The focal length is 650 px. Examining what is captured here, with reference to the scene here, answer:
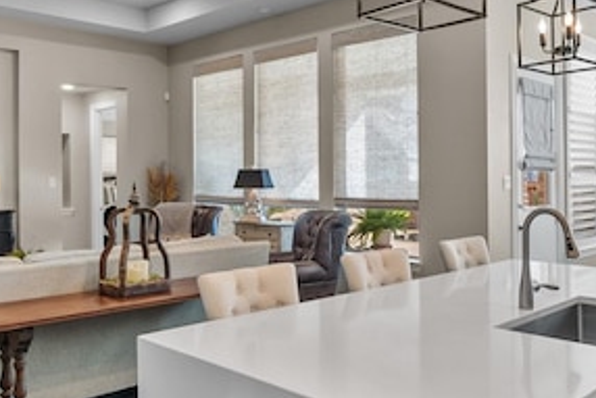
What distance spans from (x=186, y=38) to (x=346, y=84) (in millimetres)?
3052

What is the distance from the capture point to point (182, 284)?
3823 mm

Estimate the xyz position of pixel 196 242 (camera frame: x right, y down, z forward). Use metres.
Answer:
(-0.62, 0.28, 4.34)

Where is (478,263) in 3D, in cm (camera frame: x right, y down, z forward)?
(107, 38, 372)

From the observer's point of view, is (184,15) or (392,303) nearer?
(392,303)

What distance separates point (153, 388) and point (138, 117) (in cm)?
728

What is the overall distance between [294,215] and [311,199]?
14.0 inches

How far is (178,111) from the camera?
353 inches

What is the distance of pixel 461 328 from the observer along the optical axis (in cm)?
202

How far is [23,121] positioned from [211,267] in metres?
4.69

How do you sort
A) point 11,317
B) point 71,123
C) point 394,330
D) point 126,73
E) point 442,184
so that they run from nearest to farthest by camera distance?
1. point 394,330
2. point 11,317
3. point 442,184
4. point 126,73
5. point 71,123

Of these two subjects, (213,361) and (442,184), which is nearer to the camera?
(213,361)

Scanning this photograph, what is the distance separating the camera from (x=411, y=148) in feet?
18.8

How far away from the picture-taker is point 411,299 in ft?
8.27

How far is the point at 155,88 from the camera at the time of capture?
900 cm

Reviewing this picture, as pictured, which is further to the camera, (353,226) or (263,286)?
(353,226)

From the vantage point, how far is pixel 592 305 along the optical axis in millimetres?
2358

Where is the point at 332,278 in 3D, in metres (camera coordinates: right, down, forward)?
(0.31, 0.65, 5.35)

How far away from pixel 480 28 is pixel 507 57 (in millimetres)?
363

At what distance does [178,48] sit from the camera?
8.93m

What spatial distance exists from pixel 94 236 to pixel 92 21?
10.7 feet

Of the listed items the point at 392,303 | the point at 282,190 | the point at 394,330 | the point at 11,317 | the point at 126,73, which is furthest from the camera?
the point at 126,73

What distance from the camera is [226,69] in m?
8.09
